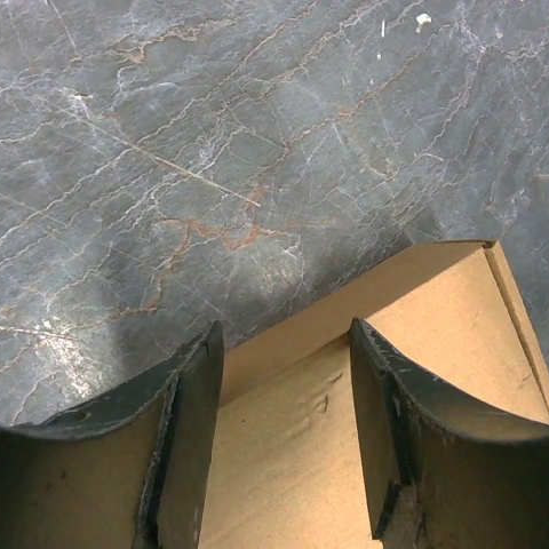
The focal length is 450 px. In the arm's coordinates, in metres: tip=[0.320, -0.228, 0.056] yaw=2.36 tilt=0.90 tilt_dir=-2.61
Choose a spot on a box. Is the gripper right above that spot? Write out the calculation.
Box: pixel (286, 480)
Spot straight below the gripper: (252, 320)
Error right in the image ≈ 0.000 m
Error up in the image ≈ -0.048 m
Image right, in the arm's axes = (cos(yaw), sin(yaw)) = (cos(2.36), sin(2.36)) = (-0.710, 0.704)
Image up, in the arm's axes = (-sin(yaw), cos(yaw)) = (-0.704, -0.710)
Move = error right * image right + error up * image up = 0.000 * (-0.710, 0.704) + (-0.048) * (-0.704, -0.710) = (0.034, 0.034) m
New position = tip + move = (0.320, -0.228) + (0.034, 0.034) = (0.354, -0.194) m
Length of the move = sqrt(0.034^2 + 0.034^2) = 0.048 m
Lined up (within 0.02 m)? 0.048 >= 0.02, so no
